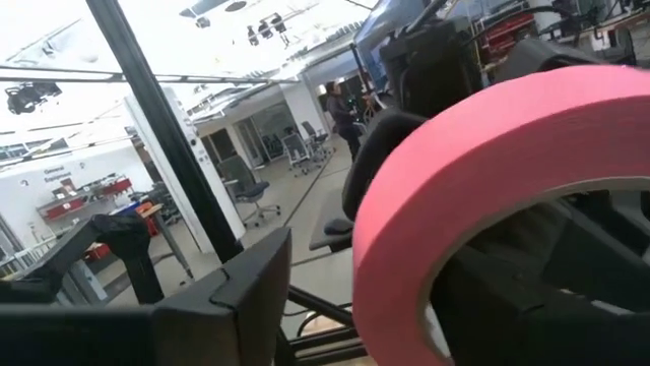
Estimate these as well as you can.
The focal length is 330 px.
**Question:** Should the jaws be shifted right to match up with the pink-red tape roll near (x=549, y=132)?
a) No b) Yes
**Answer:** b)

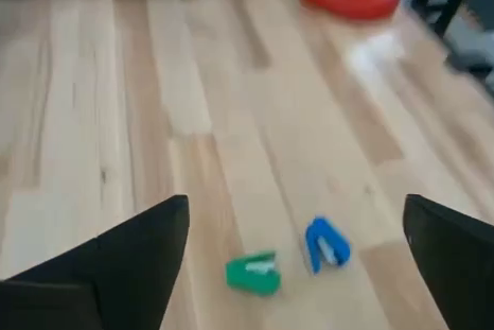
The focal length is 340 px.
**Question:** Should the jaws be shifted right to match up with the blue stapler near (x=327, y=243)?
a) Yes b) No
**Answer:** a)

